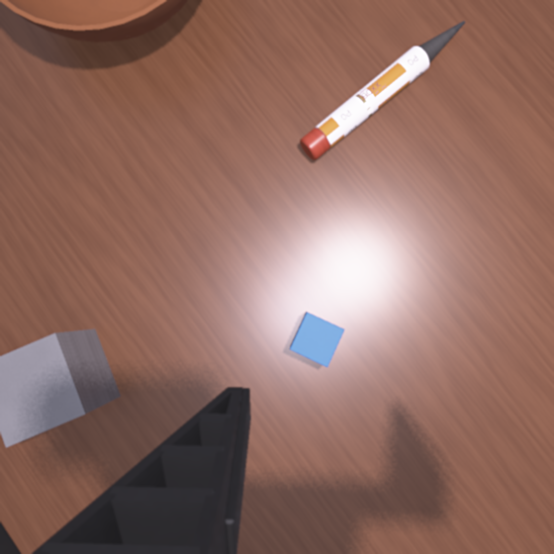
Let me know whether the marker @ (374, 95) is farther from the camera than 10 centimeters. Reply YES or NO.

YES

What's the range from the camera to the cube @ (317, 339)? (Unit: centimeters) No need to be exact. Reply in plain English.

Looking through the camera, the cube @ (317, 339) is about 27 centimeters away.

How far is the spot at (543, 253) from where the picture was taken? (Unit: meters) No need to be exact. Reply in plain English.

The distance between the lens and the spot at (543, 253) is 0.30 meters.

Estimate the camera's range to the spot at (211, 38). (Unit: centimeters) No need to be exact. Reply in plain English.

The z-distance from the camera to the spot at (211, 38) is 32 centimeters.

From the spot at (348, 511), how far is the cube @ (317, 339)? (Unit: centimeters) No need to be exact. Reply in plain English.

Between the spot at (348, 511) and the cube @ (317, 339), the distance is 12 centimeters.

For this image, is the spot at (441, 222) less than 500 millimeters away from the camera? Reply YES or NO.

YES

